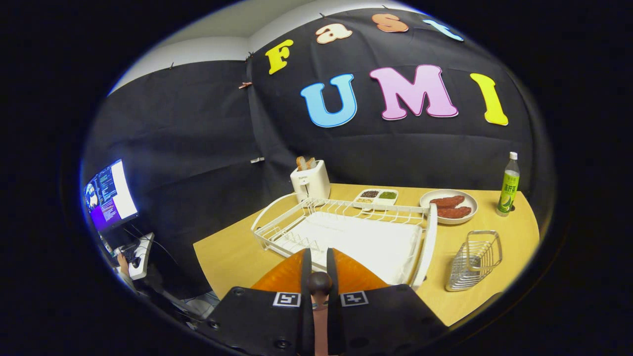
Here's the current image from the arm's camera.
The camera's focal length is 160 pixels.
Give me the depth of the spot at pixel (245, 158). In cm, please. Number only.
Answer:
102.2
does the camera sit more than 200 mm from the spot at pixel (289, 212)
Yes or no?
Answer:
Yes.
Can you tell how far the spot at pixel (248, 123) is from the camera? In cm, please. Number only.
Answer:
101.6
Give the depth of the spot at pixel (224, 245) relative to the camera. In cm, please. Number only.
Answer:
46.9
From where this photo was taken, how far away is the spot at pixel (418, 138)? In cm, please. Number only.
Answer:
58.5
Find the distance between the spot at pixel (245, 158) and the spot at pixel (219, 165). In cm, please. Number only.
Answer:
19.5
